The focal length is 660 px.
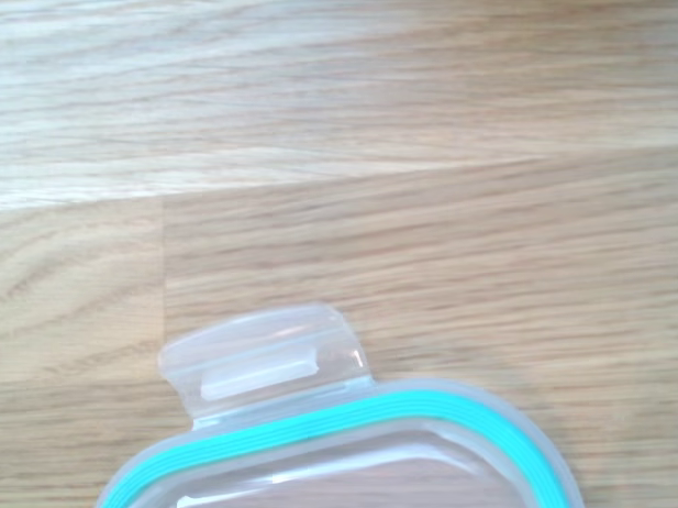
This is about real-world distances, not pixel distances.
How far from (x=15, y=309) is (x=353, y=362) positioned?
102 mm

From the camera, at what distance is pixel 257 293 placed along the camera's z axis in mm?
178

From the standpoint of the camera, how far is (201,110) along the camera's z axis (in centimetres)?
18.7

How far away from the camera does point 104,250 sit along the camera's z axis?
0.626ft

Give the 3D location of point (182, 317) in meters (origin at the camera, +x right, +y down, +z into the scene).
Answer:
(-0.043, 0.017, 0.183)

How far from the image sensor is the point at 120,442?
18.4 centimetres

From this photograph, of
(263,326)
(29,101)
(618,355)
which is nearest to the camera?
(618,355)

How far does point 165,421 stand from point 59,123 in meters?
0.093

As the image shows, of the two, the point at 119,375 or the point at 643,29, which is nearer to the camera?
the point at 643,29

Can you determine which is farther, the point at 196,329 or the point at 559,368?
the point at 196,329

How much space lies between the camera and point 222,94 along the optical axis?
0.610ft

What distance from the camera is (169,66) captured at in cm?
19.1

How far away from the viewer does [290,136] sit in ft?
0.590

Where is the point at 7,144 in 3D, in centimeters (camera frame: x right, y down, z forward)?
(-9.9, -3.3, 20.2)

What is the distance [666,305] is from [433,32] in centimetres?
8.9

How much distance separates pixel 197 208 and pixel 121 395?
0.184 feet

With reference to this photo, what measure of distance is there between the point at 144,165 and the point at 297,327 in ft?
0.212

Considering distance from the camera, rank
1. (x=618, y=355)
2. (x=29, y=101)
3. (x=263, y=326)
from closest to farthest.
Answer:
(x=618, y=355), (x=263, y=326), (x=29, y=101)

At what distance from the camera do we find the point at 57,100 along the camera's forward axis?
0.199 m

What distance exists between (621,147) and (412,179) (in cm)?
5.1

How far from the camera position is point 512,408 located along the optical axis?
159 millimetres

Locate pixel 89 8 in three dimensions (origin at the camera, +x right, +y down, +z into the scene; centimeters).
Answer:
(-7.4, -7.3, 19.9)
